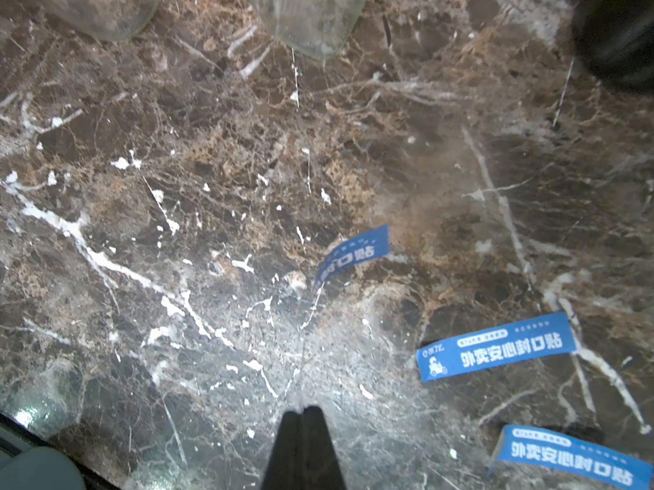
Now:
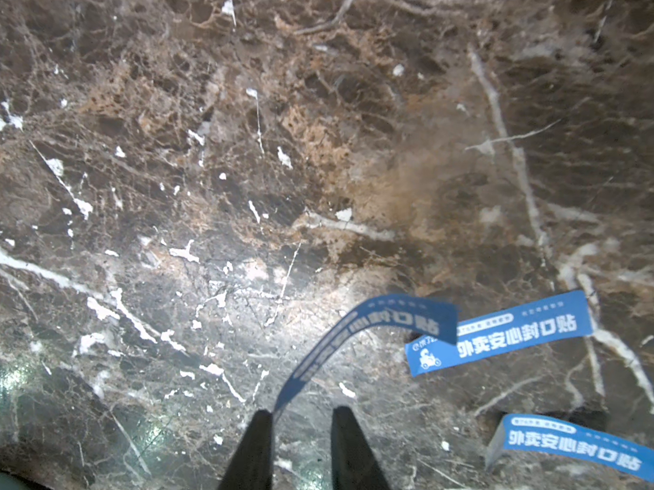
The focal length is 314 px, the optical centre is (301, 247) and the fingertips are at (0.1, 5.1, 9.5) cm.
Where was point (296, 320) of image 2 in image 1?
[326, 325]
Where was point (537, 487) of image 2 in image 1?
out of view
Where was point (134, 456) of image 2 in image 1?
[175, 445]
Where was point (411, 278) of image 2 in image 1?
[421, 294]
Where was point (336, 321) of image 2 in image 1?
[359, 327]
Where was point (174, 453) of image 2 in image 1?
[210, 444]
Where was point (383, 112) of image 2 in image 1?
[400, 167]
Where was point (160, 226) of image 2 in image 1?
[227, 243]
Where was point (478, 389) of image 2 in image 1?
[481, 398]
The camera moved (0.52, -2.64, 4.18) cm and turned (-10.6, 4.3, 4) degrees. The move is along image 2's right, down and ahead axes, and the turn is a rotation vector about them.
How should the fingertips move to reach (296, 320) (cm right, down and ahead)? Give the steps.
Same point in image 1: (326, 325)
Lens distortion: small
Without the rotation = (326, 325) rotated by (10.6, -4.3, -4) degrees = (305, 264)
Disparity in y = 264 - 320 = -56 px
Pixels from centre = 264 - 247 = 17 px
Depth = (focal length * move down - pixels from centre * move ahead) / disparity = (314 * (-2.64) - 17 * 4.18) / (-56) = (-828.96 - 71.06) / (-56) = -900.02 / (-56) = 16.1 cm
Right of the camera ~ -0.3 cm
Down from the camera ~ 3.5 cm
Offset = (right, down, depth) - fingertips = (-0.3, 3.5, 16.1) - (0.1, 5.1, 9.5) = (-0.4, -1.6, 6.6) cm
Between the fingers? no
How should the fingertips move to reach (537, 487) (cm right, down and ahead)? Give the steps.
Same point in image 1: out of view, so can't triangulate
Depth ~ 16.1 cm
Right of the camera ~ 12.1 cm
Down from the camera ~ 11.6 cm
Offset = (right, down, depth) - fingertips = (12.1, 11.6, 16.1) - (0.1, 5.1, 9.5) = (12.0, 6.5, 6.6) cm
Between the fingers? no
